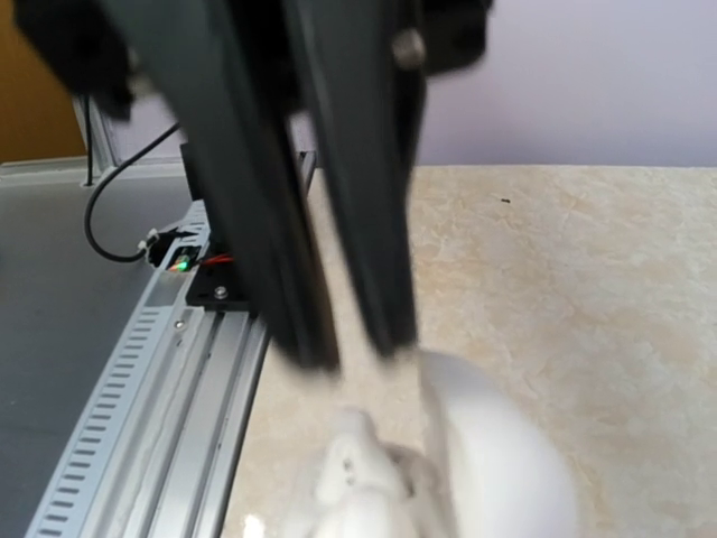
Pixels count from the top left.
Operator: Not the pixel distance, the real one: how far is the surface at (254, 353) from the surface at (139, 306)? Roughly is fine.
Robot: ~135 millimeters
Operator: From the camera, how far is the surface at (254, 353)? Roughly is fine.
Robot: Depth: 455 millimeters.
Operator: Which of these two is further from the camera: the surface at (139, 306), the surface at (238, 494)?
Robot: It's the surface at (139, 306).
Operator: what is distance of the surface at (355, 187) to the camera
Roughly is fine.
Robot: I'd estimate 66 millimeters.
